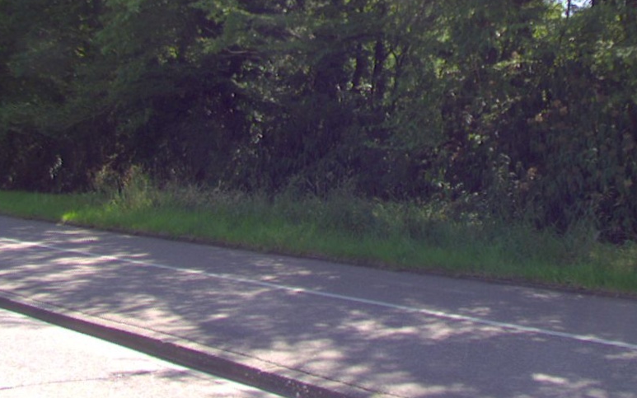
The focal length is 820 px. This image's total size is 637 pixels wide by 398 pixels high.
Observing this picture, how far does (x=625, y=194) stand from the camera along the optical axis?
10846mm

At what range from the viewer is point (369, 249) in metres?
11.7

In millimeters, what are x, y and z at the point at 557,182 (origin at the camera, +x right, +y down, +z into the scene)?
(3687, -255, 12575)

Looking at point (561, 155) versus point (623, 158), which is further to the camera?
point (561, 155)

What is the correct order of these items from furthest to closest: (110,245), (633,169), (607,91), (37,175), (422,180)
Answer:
(37,175) > (422,180) > (110,245) > (607,91) > (633,169)

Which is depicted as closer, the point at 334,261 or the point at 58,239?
the point at 334,261

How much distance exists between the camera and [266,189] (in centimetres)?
1824

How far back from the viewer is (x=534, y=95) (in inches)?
588

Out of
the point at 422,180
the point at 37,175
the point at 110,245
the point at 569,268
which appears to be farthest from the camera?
the point at 37,175

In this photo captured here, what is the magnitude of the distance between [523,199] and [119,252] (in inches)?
255

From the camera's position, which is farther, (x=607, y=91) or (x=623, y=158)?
(x=607, y=91)

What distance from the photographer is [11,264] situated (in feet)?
38.6

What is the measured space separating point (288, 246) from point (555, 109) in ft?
17.1

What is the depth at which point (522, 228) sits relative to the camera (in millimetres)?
10653

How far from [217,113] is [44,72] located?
5625 mm

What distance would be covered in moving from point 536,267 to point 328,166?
8.41 metres

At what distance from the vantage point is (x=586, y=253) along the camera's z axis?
10.0 metres

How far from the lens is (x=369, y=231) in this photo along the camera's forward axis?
12.3 metres

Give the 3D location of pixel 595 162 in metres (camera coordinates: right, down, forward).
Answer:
(3.83, -0.49, 11.26)

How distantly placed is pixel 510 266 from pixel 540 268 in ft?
1.20

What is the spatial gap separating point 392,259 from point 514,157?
14.2ft

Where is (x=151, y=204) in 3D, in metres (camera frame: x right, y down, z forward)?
(-3.17, 0.09, 15.84)

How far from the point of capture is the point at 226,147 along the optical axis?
2125 centimetres
